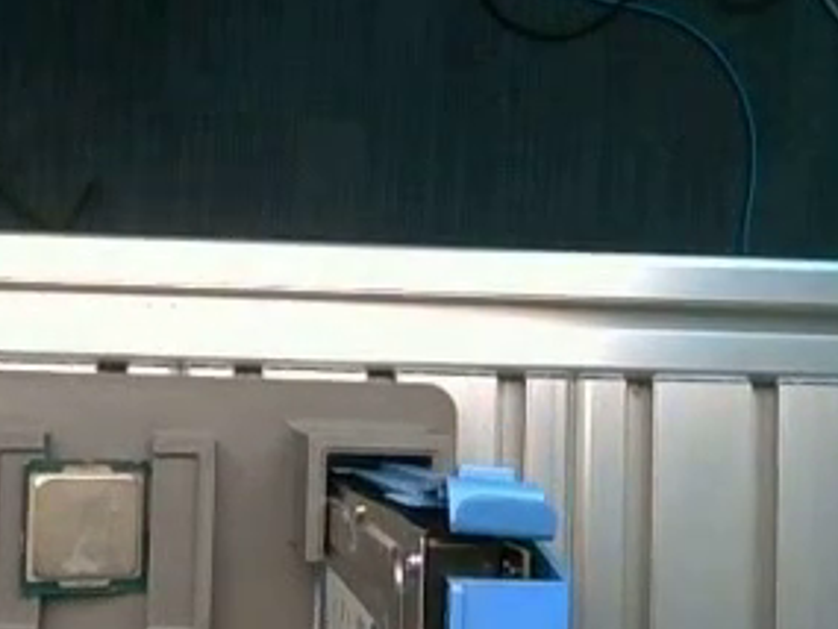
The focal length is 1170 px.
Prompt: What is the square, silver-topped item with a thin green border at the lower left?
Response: A processor chip

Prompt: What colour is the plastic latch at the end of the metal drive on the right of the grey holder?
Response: Light blue

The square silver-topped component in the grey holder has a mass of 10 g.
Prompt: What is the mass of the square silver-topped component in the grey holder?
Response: 10 g

Prompt: Determine the physical width of the processor chip at pixel <80, 527>. [cm]
Response: 3.2 centimeters

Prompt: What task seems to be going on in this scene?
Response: Computer parts seem to be being placed in or taken from a grey holder.

